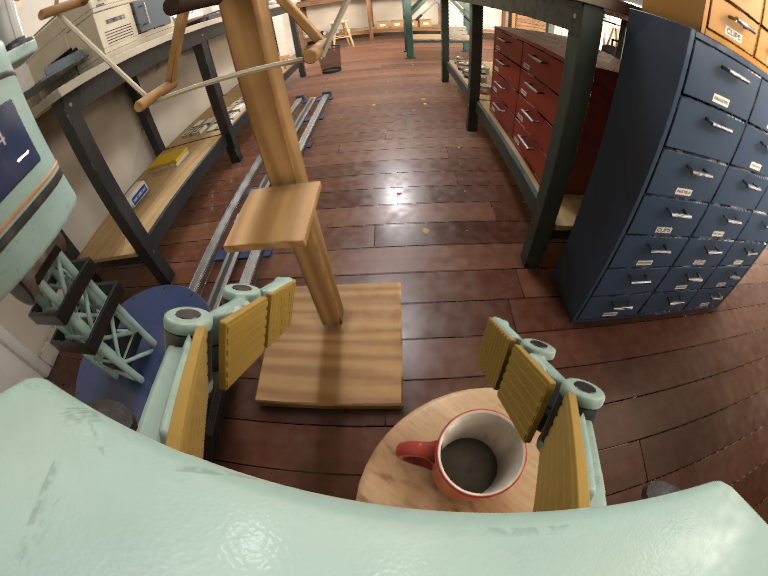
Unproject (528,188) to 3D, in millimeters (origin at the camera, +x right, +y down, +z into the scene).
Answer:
(512, -352, 1064)

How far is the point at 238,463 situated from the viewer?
733 mm

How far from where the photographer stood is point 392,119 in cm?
194.9

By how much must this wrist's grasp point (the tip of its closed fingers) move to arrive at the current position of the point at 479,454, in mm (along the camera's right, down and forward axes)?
(102, 157, 123)

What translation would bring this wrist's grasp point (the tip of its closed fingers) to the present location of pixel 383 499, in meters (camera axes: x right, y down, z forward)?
(-0.003, 0.201, 0.107)

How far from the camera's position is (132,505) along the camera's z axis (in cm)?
1.9

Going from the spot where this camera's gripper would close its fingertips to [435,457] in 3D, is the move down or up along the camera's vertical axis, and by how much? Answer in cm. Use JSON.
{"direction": "down", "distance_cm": 11.7}

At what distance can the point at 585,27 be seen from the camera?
467mm

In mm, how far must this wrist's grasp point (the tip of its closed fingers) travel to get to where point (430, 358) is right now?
732

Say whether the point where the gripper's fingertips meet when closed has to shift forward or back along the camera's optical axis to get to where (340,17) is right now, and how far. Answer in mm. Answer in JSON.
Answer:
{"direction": "forward", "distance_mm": 89}

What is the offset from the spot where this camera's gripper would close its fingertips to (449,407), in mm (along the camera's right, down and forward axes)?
(74, 115, 169)

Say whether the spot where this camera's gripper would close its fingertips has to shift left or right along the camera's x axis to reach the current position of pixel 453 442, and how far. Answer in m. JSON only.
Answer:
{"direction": "right", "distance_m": 0.074}

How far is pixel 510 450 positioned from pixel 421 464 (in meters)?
0.092

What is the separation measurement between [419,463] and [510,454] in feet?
0.303

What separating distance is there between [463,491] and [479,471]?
0.322 ft

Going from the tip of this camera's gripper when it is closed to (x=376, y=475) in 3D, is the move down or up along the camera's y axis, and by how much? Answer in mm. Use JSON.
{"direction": "down", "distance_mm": 179}

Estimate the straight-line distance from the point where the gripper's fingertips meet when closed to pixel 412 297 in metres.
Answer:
0.844

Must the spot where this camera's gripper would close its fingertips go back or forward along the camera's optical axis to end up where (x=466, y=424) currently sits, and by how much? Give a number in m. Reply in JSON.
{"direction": "forward", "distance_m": 0.095}

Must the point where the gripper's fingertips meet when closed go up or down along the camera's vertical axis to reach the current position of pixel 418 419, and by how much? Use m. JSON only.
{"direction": "down", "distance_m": 0.126}

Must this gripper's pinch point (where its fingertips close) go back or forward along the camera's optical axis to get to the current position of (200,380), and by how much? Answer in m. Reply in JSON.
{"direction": "back", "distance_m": 0.107}
